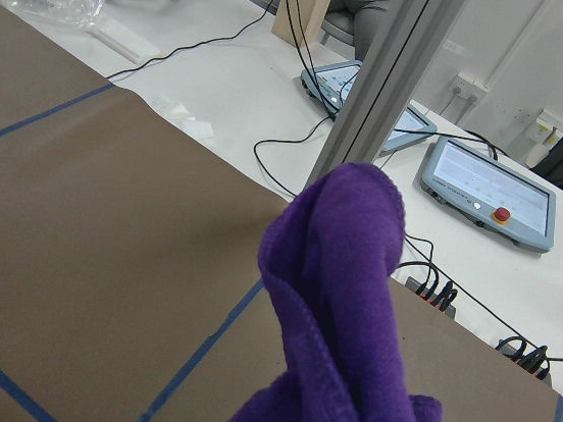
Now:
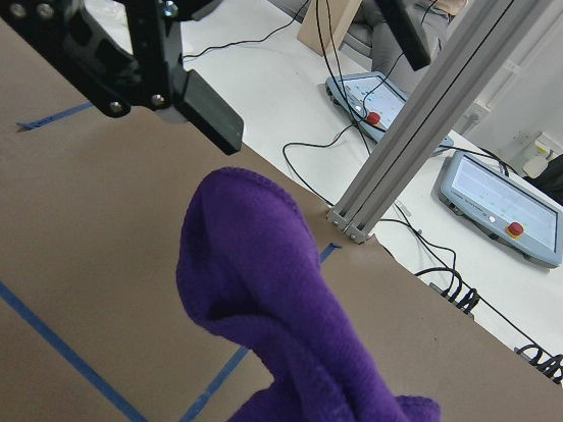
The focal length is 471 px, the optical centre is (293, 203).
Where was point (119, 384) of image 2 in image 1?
[54, 409]
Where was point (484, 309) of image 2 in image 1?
[466, 301]
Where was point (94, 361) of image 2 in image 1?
[28, 386]
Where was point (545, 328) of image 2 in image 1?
[532, 317]
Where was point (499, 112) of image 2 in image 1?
[497, 92]
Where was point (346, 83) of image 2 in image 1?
[322, 74]
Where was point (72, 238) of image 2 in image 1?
[12, 257]
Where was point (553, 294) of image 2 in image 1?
[544, 280]
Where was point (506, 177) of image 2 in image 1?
[494, 161]
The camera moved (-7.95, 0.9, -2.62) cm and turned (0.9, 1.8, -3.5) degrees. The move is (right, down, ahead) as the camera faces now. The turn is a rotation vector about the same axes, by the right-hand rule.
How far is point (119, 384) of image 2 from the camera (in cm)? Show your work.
Match in image 1: (54, 409)
Lens distortion: small
With the camera's turn undone = (54, 409) rotated by (-0.9, -1.8, 3.5) degrees = (21, 406)
Parallax in x = 21 - 119 = -98 px
Pixels from centre = 21 - 293 = -272 px
Depth = (focal length × move right - pixels from centre × move ahead) / parallax = (471 × (-7.95) - (-272) × (-2.62)) / (-98) = (-3744.45 - 712.64) / (-98) = -4457.09 / (-98) = 45.5 cm
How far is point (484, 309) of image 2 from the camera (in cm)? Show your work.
Match in image 1: (466, 301)
Lens distortion: small
With the camera's turn undone = (466, 301) rotated by (-0.9, -1.8, 3.5) degrees = (444, 318)
Parallax in x = 444 - 484 = -40 px
Pixels from centre = 444 - 293 = 151 px
Depth = (focal length × move right - pixels from centre × move ahead) / parallax = (471 × (-7.95) - 151 × (-2.62)) / (-40) = (-3744.45 - (-395.62)) / (-40) = -3348.83 / (-40) = 83.7 cm
